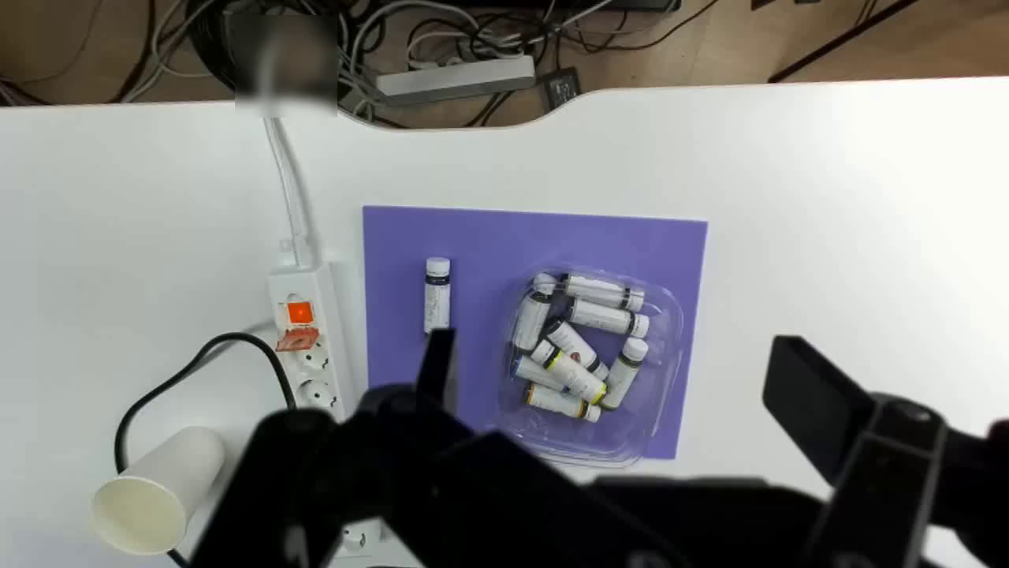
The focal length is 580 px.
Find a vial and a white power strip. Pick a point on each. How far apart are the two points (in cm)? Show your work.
Vial: at (635, 348), depth ~ 55.2 cm
White power strip: at (303, 290), depth ~ 53.2 cm
Offset across the image ~ 31.5 cm
Depth offset = 55.2 - 53.2 = 2.0 cm
Distance = sqrt(offset across the image**2 + depth offset**2) = sqrt(31.5**2 + 2.0**2) = 31.6 cm
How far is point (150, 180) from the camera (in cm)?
54.3
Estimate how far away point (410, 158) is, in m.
0.532
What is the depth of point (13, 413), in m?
0.624
